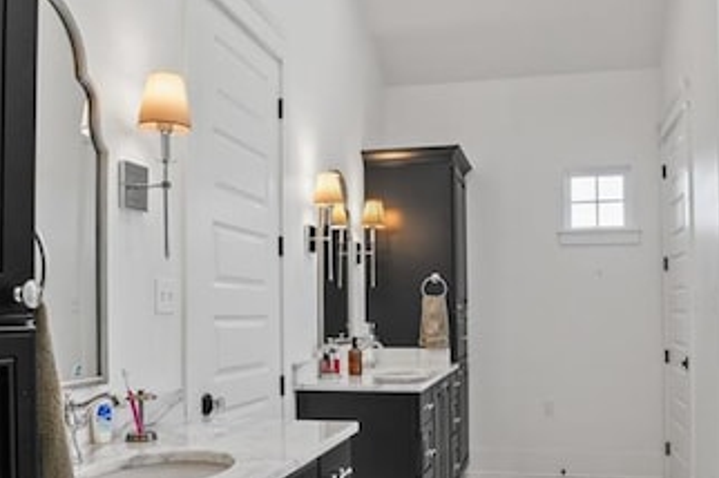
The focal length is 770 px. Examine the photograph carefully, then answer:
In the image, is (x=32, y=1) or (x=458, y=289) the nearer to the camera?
(x=32, y=1)

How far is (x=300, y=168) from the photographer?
13.6 feet

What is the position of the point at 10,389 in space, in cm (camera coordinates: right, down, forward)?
(-41, 18, 92)

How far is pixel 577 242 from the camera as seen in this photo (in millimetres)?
5822

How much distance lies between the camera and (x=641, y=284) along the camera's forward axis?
223 inches

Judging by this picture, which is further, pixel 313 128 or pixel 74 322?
pixel 313 128

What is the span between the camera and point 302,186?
4141 millimetres

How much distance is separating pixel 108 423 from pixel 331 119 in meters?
2.97

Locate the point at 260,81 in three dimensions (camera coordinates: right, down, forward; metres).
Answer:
(-0.43, -0.69, 3.56)

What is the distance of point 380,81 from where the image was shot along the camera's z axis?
6.17 metres

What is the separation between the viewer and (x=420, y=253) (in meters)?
5.28

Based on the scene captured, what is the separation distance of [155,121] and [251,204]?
3.43ft

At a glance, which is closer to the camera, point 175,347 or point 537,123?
point 175,347

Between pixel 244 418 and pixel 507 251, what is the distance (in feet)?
10.9

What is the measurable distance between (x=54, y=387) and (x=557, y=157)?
5.30 metres

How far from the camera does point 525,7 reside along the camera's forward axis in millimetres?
5634

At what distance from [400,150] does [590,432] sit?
2554 mm

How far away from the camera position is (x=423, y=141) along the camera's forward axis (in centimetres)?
627

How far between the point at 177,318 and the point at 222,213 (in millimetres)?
568

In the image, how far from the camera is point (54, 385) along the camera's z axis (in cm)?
110

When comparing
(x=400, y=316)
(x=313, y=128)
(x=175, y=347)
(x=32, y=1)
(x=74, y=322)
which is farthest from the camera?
(x=400, y=316)

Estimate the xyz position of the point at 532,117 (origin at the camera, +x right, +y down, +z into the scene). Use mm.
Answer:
(1350, -933, 6041)

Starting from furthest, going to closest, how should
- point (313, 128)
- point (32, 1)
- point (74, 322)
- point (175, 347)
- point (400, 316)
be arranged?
point (400, 316), point (313, 128), point (175, 347), point (74, 322), point (32, 1)
